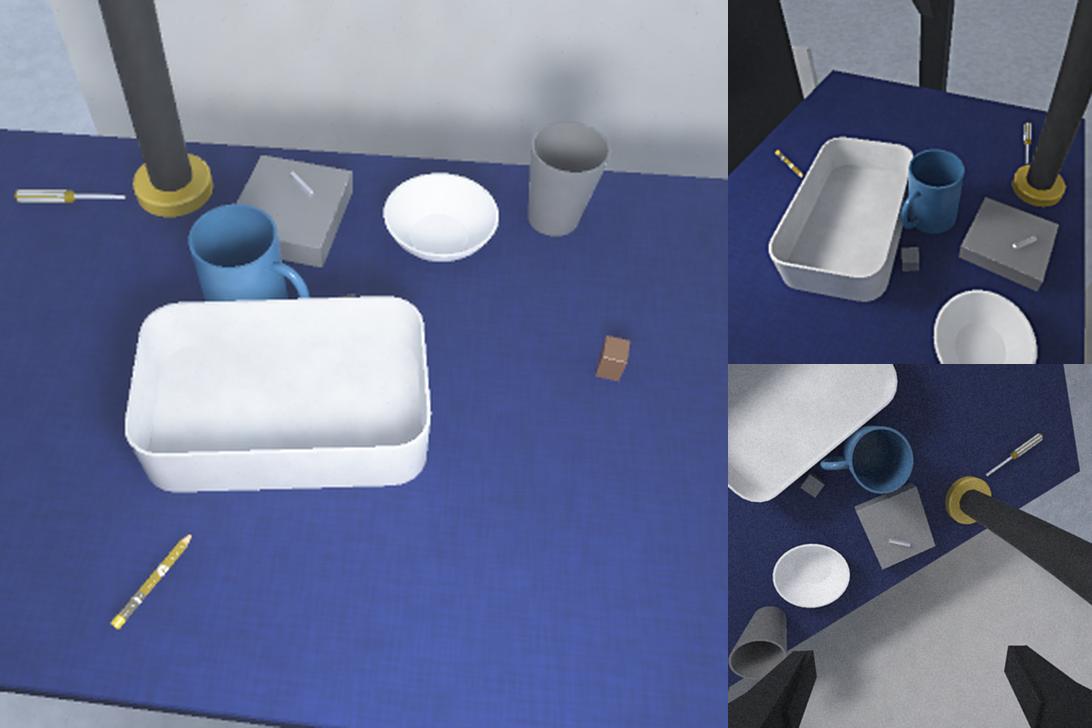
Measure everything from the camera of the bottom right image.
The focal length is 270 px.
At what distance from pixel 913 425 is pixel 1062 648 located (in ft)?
1.745

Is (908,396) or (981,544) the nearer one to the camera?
(908,396)

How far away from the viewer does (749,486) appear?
15.85 inches

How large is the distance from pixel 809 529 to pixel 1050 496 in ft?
5.494

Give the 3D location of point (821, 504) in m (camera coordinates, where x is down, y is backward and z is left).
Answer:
(-0.070, -0.461, 0.150)

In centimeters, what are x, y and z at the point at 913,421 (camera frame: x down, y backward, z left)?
(-20.6, -45.1, -0.6)

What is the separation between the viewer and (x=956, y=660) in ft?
2.149

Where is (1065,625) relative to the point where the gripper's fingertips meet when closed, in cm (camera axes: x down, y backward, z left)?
(12.3, -47.6, -34.3)

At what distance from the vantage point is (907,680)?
67.4cm

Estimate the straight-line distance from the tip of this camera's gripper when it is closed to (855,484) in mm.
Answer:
385

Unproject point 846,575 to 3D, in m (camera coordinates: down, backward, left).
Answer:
(0.053, -0.489, 0.114)

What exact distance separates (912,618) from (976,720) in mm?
348

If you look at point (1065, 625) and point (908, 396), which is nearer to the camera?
point (908, 396)

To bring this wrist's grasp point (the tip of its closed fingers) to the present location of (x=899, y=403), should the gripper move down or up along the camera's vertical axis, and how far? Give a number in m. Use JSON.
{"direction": "up", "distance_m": 0.281}

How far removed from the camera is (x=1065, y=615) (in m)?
0.620

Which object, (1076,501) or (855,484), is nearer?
(855,484)

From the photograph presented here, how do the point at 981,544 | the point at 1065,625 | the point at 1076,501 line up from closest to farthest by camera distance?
1. the point at 1065,625
2. the point at 981,544
3. the point at 1076,501

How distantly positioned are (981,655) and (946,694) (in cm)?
11.8

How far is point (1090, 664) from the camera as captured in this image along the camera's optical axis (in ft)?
1.709

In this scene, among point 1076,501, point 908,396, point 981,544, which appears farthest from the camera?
point 1076,501

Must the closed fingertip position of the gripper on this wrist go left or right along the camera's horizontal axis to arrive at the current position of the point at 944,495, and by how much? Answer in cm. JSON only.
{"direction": "right", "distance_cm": 6.4}

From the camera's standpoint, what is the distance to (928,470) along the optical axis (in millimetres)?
491

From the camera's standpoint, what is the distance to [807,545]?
44.3 cm

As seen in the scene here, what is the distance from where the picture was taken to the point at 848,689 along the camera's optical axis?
0.733 meters

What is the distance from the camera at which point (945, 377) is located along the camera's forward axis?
0.438 metres

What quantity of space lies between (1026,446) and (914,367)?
0.806ft

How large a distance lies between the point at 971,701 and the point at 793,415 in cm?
61.8
